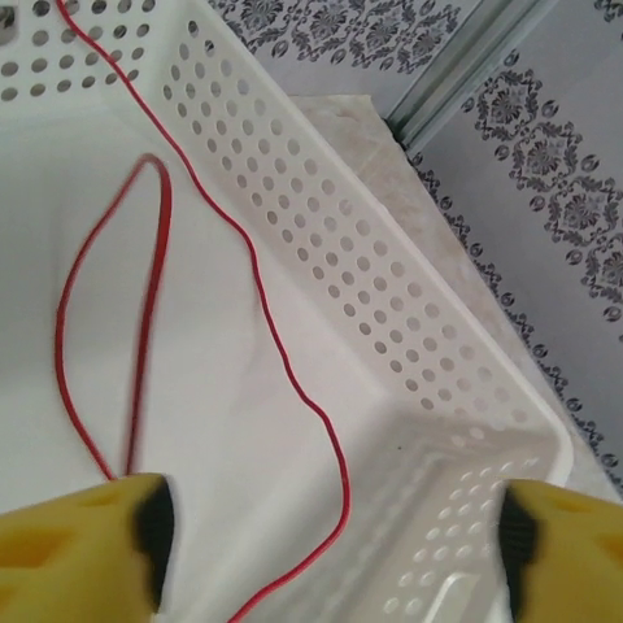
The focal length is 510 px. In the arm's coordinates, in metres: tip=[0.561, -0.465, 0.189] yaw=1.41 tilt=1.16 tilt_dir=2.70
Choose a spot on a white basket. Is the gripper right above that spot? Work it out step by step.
White basket: pixel (33, 139)
Going straight down, the gripper lands at: (125, 591)
Error right in the image ≈ -0.100 m
Error up in the image ≈ 0.203 m
Image right, in the arm's axes = (cos(yaw), sin(yaw)) = (cos(1.41), sin(1.41)) = (0.160, 0.987)
Image up, in the arm's axes = (-sin(yaw), cos(yaw)) = (-0.987, 0.160)
Move = error right × image right + error up × image up = -0.100 × (0.160, 0.987) + 0.203 × (-0.987, 0.160) = (-0.216, -0.066) m
Goal = tip + move = (0.561, -0.465) + (-0.216, -0.066) = (0.345, -0.531) m
Length of the move = √((-0.216)² + (-0.066)²) = 0.226 m
Lined up (within 0.02 m)? 0.226 ≥ 0.02, so no
